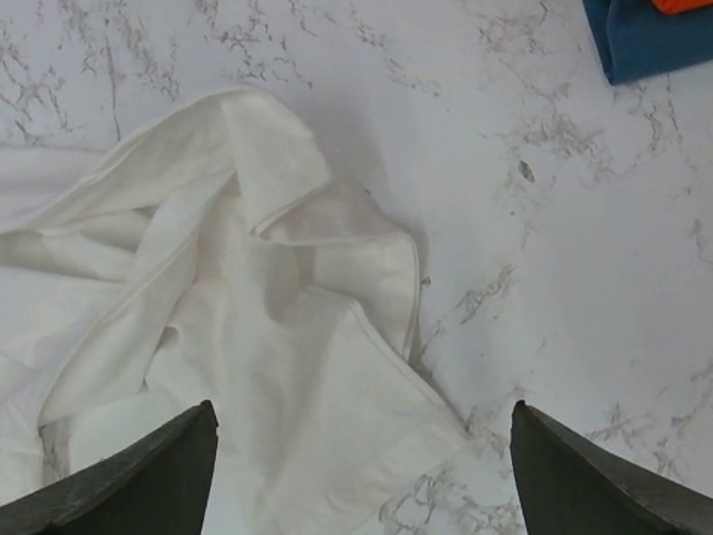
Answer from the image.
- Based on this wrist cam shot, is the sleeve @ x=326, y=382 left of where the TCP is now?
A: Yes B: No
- A: Yes
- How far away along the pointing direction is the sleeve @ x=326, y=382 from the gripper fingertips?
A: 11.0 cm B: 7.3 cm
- A: 11.0 cm
